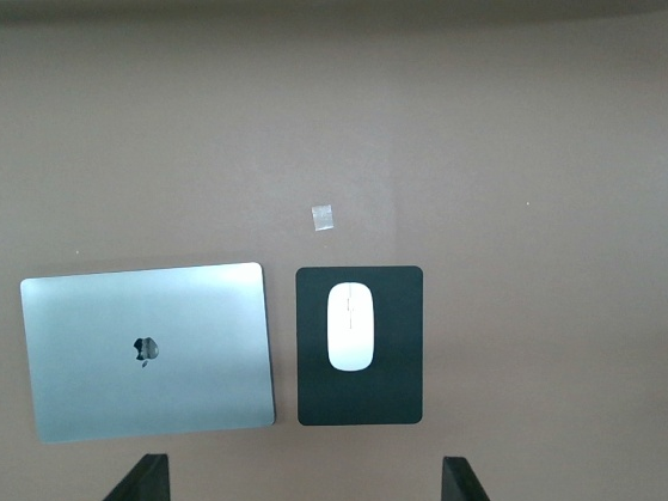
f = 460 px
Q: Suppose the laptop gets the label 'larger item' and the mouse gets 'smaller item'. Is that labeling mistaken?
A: no
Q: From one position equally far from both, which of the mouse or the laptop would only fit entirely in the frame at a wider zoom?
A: the laptop
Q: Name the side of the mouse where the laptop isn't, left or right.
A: right
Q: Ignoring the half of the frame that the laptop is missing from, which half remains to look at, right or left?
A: left
